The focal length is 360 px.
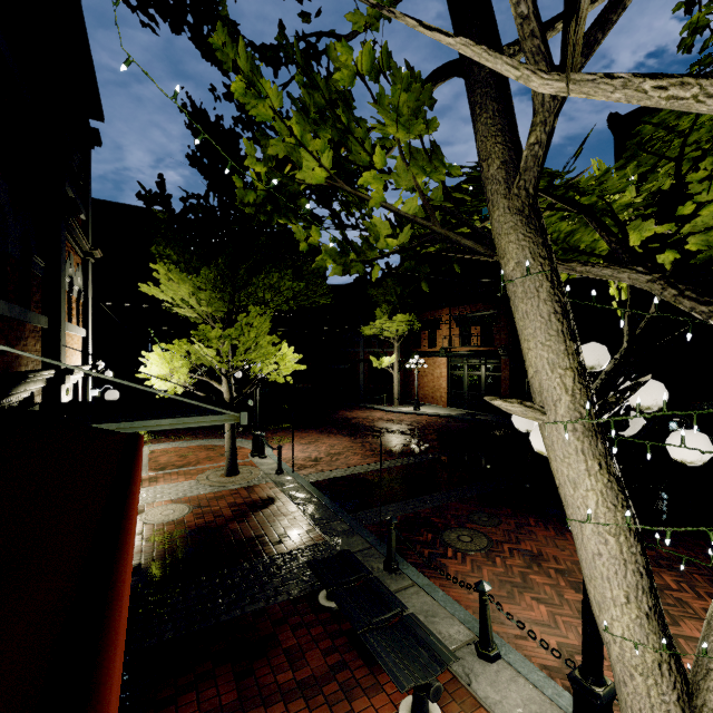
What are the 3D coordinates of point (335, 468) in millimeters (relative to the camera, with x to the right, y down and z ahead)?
(-685, 3720, 11844)

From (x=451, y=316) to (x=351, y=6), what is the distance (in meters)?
93.1

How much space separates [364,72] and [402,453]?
41.9 feet

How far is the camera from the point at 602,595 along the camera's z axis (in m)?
2.03

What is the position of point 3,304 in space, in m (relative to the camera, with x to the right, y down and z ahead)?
(-4.10, -0.60, 4.14)

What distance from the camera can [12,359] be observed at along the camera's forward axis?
464cm

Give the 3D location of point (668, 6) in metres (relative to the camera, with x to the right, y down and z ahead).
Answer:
(64.15, -71.93, 73.19)

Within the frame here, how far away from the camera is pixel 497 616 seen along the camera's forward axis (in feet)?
16.8

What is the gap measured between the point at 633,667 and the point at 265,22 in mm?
109945

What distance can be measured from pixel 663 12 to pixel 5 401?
121m

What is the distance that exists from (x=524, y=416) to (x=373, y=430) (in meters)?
16.1

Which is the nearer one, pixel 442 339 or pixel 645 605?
pixel 645 605

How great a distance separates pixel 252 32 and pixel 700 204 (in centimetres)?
10745

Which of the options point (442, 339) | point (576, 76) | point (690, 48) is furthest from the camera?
point (442, 339)

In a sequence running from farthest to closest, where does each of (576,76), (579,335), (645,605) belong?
(579,335) → (645,605) → (576,76)

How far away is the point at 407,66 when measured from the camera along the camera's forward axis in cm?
214

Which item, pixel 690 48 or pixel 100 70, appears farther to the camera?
pixel 100 70

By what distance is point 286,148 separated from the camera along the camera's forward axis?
270 centimetres

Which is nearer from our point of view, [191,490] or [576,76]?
[576,76]

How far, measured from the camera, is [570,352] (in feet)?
7.00

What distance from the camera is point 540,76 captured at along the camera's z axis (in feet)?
4.43

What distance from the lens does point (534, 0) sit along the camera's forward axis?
167cm

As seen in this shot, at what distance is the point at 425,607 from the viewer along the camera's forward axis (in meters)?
5.10
